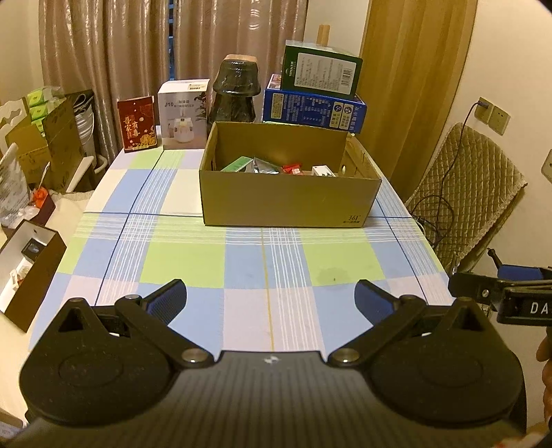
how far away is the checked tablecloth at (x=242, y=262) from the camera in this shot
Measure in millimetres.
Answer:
446
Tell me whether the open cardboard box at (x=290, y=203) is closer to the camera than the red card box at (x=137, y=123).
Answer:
yes
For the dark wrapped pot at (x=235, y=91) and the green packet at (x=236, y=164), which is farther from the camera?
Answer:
dark wrapped pot
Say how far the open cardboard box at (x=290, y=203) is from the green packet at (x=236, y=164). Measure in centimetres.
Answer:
13.4
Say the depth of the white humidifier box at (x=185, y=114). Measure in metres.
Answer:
0.628
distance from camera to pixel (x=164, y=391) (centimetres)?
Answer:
4.5
